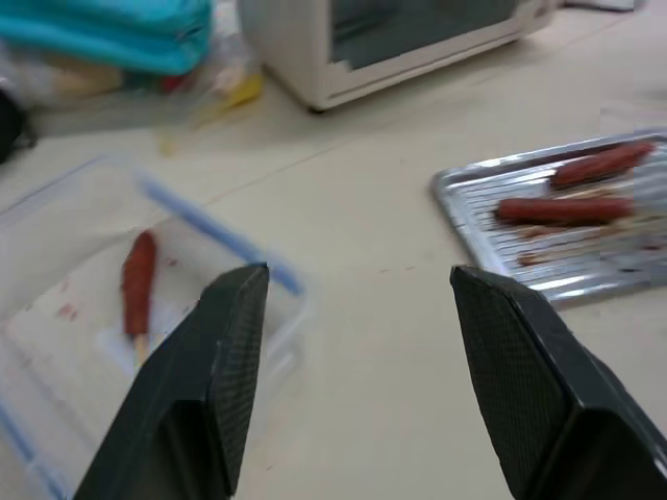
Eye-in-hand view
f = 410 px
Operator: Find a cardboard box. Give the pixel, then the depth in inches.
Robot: I can't tell, because I don't see any cardboard box.
Operator: please estimate depth for the box near column 63, row 418
Robot: 9.2 in.
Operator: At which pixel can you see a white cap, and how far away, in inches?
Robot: I don't see any white cap in this image.
Operator: Using depth, how far is the surface at column 604, row 185 from the surface at column 33, row 146?
Robot: 21.3 in.
